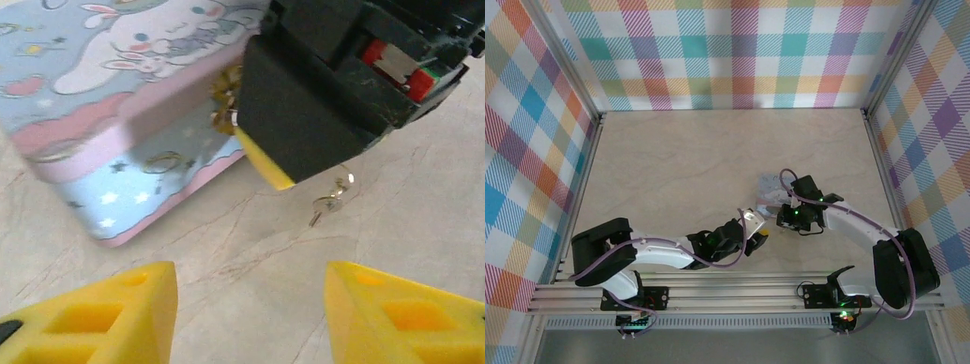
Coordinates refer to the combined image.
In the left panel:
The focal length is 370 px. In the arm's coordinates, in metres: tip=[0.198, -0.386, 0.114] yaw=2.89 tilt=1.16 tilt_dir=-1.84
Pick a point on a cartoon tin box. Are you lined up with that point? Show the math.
Cartoon tin box: at (112, 95)
Where the gripper would land if it went straight down: (240, 357)
Gap right in the image: about -0.054 m
Gap up in the image: about 0.079 m
Image right, in the arm's axes = (cos(yaw), sin(yaw)) = (cos(2.89), sin(2.89)) = (-0.969, 0.249)
Image up, in the arm's axes = (-sin(yaw), cos(yaw)) = (-0.249, -0.969)
Move = gap right * image right + gap up * image up = -0.054 * (-0.969, 0.249) + 0.079 * (-0.249, -0.969) = (0.033, -0.090) m
Goal = tip + move = (0.198, -0.386) + (0.033, -0.090) = (0.231, -0.476) m
Length of the move = sqrt(0.033^2 + (-0.090)^2) = 0.096 m
Lined up (within 0.02 m)? 0.096 >= 0.02, so no
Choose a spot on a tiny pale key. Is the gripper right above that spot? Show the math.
Tiny pale key: at (332, 197)
Where the gripper would land if it went straight down: (240, 357)
Gap right in the image: about 0.054 m
Gap up in the image: about 0.082 m
Image right, in the arm's axes = (cos(yaw), sin(yaw)) = (cos(2.89), sin(2.89)) = (-0.969, 0.249)
Image up, in the arm's axes = (-sin(yaw), cos(yaw)) = (-0.249, -0.969)
Move = gap right * image right + gap up * image up = 0.054 * (-0.969, 0.249) + 0.082 * (-0.249, -0.969) = (-0.073, -0.066) m
Goal = tip + move = (0.198, -0.386) + (-0.073, -0.066) = (0.125, -0.452) m
Length of the move = sqrt((-0.073)^2 + (-0.066)^2) = 0.098 m
Lined up (within 0.02 m)? 0.098 >= 0.02, so no
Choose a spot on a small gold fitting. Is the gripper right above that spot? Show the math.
Small gold fitting: at (225, 97)
Where the gripper would land if it went straight down: (240, 357)
Gap right in the image: about -0.010 m
Gap up in the image: about 0.099 m
Image right, in the arm's axes = (cos(yaw), sin(yaw)) = (cos(2.89), sin(2.89)) = (-0.969, 0.249)
Image up, in the arm's axes = (-sin(yaw), cos(yaw)) = (-0.249, -0.969)
Move = gap right * image right + gap up * image up = -0.010 * (-0.969, 0.249) + 0.099 * (-0.249, -0.969) = (-0.015, -0.098) m
Goal = tip + move = (0.198, -0.386) + (-0.015, -0.098) = (0.183, -0.484) m
Length of the move = sqrt((-0.015)^2 + (-0.098)^2) = 0.099 m
Lined up (within 0.02 m)? 0.099 >= 0.02, so no
